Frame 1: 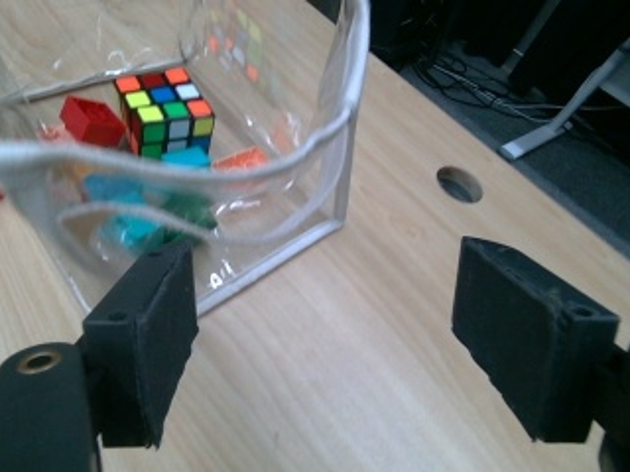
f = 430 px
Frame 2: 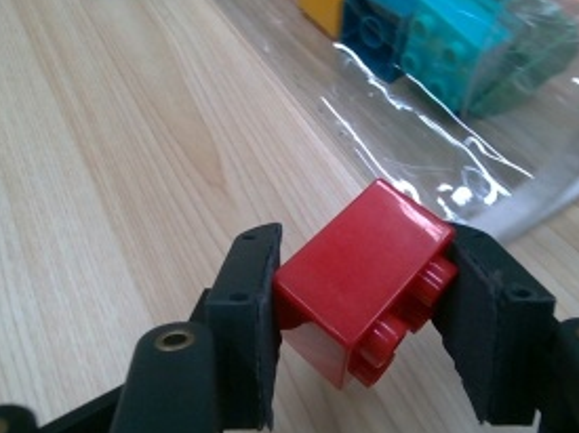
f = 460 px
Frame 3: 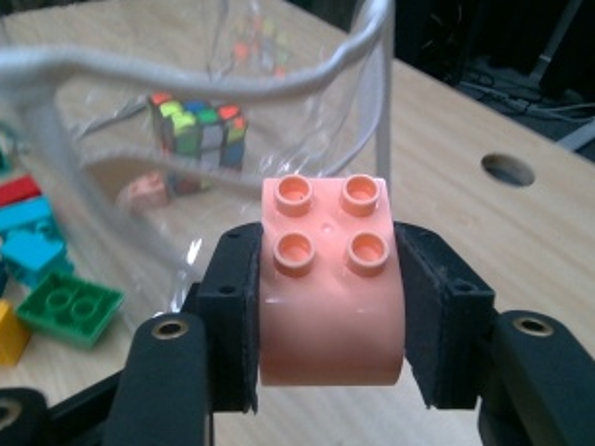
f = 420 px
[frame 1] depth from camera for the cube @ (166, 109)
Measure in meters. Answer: Around 0.296 m.
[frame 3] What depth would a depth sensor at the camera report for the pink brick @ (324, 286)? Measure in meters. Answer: Approximately 0.093 m.
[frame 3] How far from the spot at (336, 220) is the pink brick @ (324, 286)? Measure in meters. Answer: Roughly 0.022 m.
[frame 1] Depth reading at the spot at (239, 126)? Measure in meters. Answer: That's 0.392 m.
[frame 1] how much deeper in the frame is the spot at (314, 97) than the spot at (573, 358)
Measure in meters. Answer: 0.386 m, approximately.
